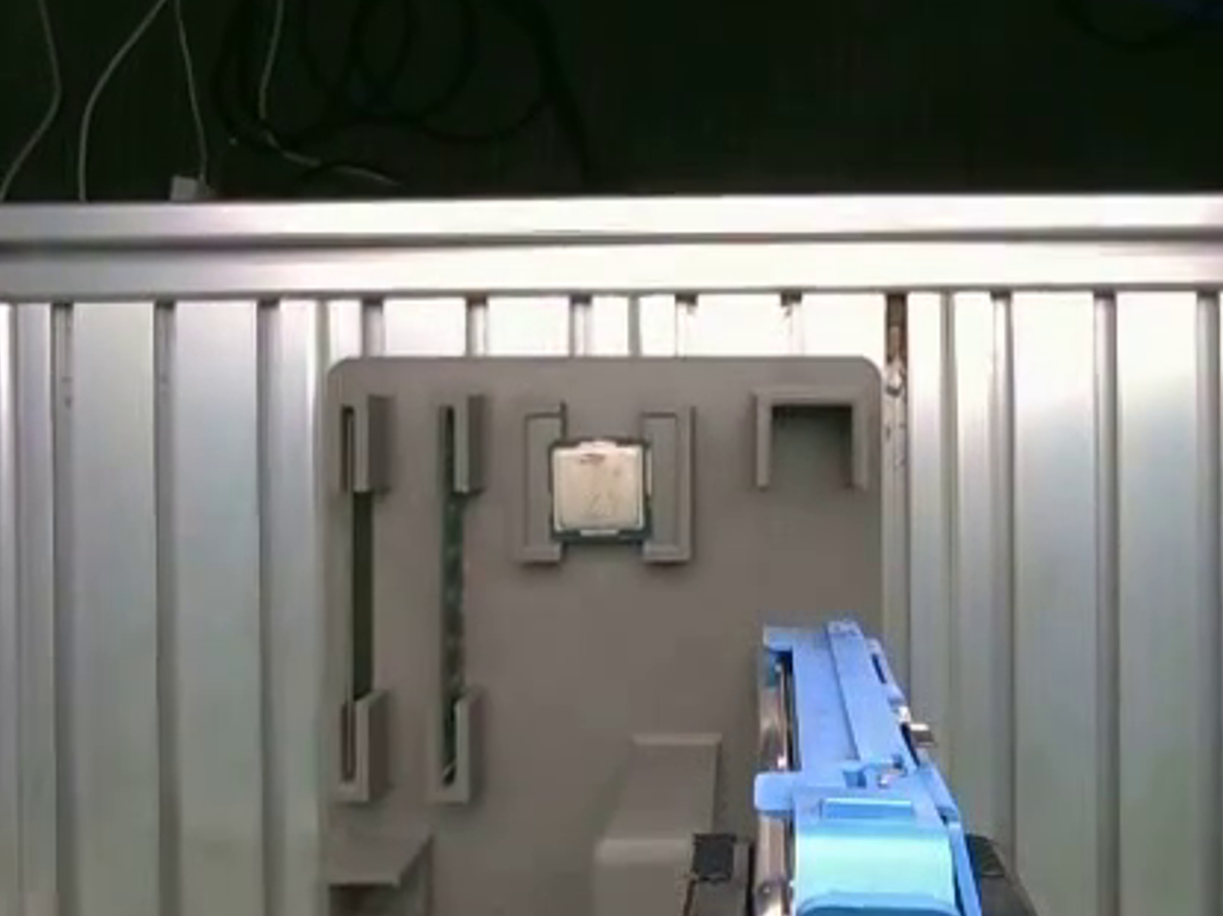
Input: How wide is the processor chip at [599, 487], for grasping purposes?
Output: around 3.3 centimeters
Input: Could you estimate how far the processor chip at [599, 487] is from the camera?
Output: around 42.3 centimeters
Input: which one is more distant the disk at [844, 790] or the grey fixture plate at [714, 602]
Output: the grey fixture plate
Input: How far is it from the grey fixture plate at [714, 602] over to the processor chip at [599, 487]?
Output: around 6.1 centimeters
